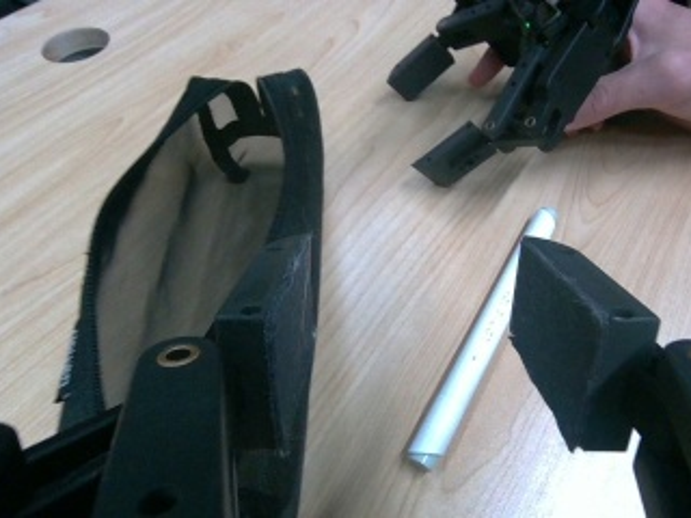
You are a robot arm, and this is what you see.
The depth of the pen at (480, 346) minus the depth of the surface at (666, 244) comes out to -3.7 centimetres.
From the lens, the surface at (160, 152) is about 19.4 centimetres away.
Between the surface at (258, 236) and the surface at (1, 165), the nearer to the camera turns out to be the surface at (258, 236).
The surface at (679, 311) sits 21.3 centimetres from the camera.
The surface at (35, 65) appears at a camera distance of 35.4 centimetres.
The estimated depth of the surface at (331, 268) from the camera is 23.7 centimetres.
